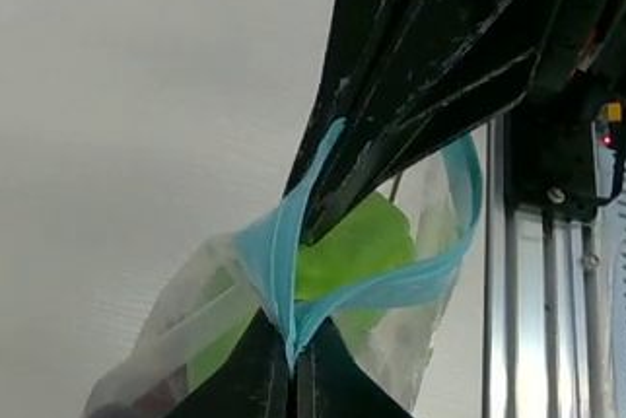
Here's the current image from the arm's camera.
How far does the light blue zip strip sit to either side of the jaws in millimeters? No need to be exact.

1 millimetre to the right

